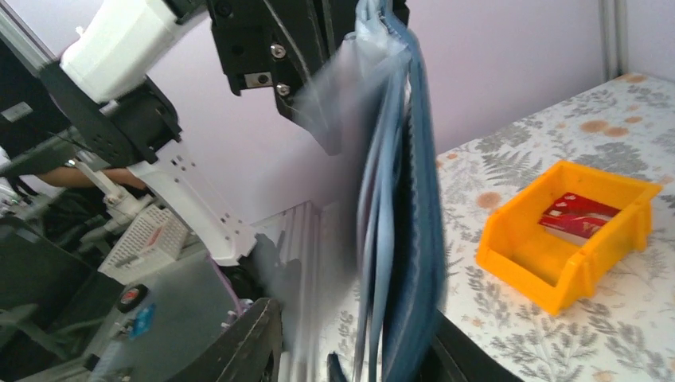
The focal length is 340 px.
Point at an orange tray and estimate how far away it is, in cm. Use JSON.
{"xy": [579, 264], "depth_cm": 34.9}
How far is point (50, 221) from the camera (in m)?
3.134
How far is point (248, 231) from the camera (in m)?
0.534
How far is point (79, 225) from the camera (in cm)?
311.5
